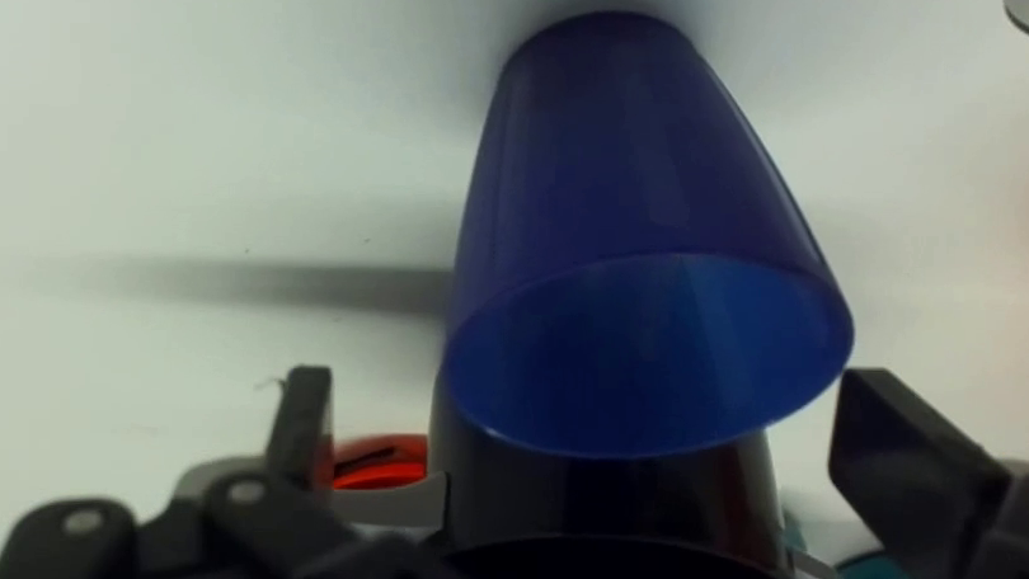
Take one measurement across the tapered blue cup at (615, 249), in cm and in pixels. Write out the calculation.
True span ≈ 6.9 cm
Edge pixels: (447, 338), (773, 166)
Span in pixels = sqrt((773 - 447)^2 + (338 - 166)^2) = 369 px
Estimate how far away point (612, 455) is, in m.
0.210
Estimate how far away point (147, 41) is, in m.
0.222
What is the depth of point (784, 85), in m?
0.227
